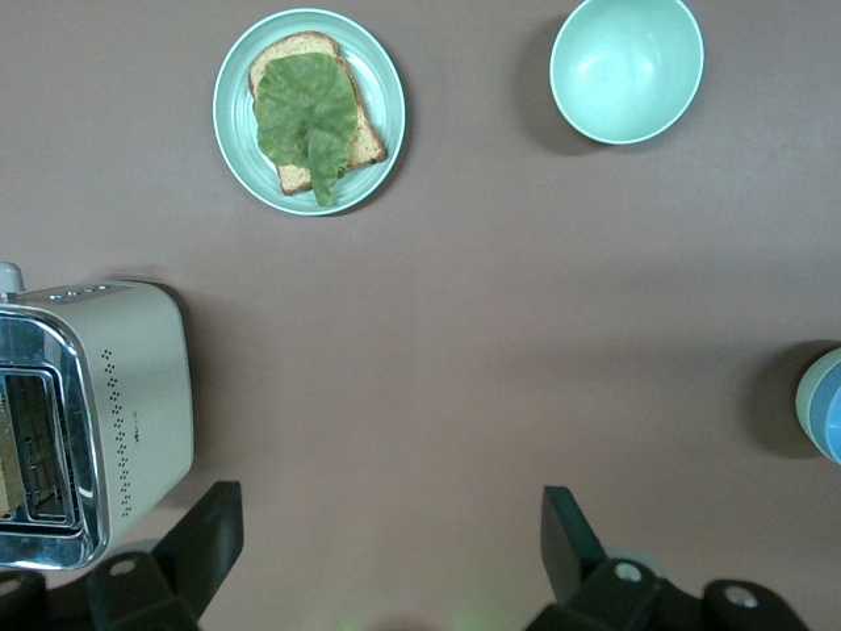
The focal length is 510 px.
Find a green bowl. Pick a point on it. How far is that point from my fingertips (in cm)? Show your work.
Where the fingertips would meet: pixel (392, 513), depth ≈ 16.4 cm
Green bowl: pixel (626, 66), depth ≈ 48.9 cm
Forward = object depth - fingertip depth = 48.9 - 16.4 = 32.5 cm
Right of the fingertips ≈ 20.5 cm
Down from the fingertips ≈ -30.9 cm
Distance = sqrt(forward^2 + right^2 + down^2) = sqrt(32.5^2 + 20.5^2 + (-30.9)^2) = 49.3 cm
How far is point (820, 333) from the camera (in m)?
0.542
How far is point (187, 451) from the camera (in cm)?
59.2
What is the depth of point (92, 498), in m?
0.452
